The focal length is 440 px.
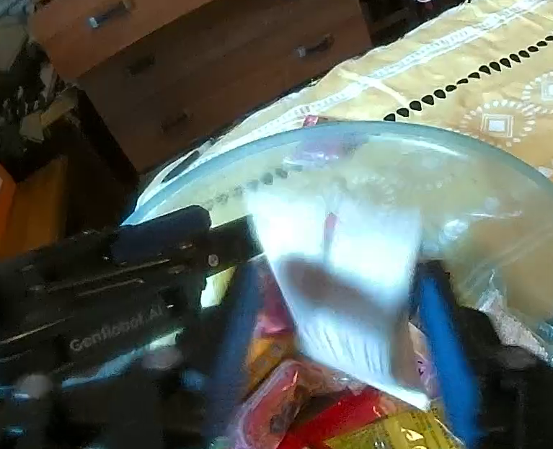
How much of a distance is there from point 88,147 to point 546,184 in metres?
1.118

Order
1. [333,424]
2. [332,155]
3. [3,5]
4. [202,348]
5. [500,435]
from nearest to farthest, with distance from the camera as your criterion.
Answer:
1. [500,435]
2. [202,348]
3. [333,424]
4. [332,155]
5. [3,5]

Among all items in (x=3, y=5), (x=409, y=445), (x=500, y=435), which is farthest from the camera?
(x=3, y=5)

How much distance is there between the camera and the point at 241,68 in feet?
3.740

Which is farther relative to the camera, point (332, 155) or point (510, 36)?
point (510, 36)

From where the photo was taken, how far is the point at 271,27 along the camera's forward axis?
1099 millimetres

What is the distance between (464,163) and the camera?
0.297 m

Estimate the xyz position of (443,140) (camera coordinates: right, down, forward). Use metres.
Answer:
(0.119, -0.059, 0.298)

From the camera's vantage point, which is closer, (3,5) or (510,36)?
(510,36)

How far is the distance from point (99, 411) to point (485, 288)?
32.1 cm

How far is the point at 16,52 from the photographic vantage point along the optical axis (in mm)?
974

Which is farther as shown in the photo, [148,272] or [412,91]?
[412,91]

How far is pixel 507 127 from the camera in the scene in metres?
0.434

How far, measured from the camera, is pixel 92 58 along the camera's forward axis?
2.876 ft

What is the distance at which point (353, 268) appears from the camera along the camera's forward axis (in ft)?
0.382

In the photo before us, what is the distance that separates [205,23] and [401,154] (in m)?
0.878

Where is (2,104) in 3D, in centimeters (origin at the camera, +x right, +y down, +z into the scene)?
(-73.2, -28.2, 97.5)

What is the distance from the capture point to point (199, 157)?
0.609 m

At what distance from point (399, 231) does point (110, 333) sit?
0.092 metres

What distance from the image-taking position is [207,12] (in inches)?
39.96

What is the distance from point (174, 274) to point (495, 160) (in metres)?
0.231

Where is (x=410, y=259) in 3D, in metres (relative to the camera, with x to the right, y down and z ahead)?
(0.034, 0.009, 0.110)

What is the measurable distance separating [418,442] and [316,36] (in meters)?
1.138
